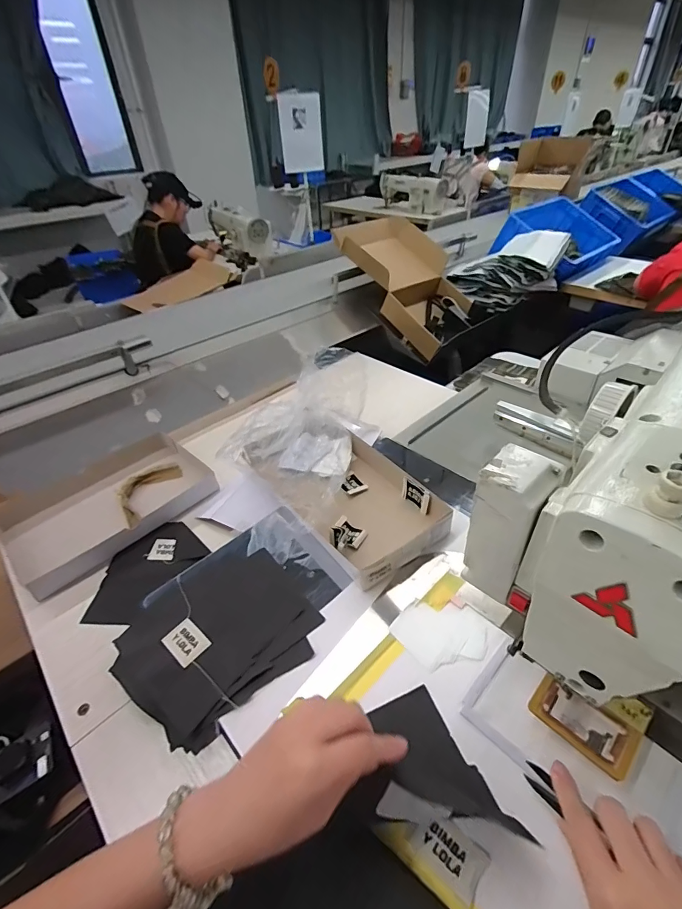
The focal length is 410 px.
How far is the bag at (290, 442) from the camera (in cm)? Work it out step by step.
Endpoints: (363, 367), (267, 489)
Actual size ≈ 24.3 cm
Size in the image = sqrt((363 - 267)^2 + (489 - 367)^2) = 155 px
Depth = focal length * actual size / size in the image = 410 * 24.3 / 155 = 64.3 cm
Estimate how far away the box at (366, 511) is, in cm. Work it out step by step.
Endpoints: (254, 468), (371, 589)
Actual size ≈ 24.5 cm
Size in the image = sqrt((371 - 254)^2 + (589 - 468)^2) = 168 px
Depth = focal length * actual size / size in the image = 410 * 24.5 / 168 = 59.8 cm
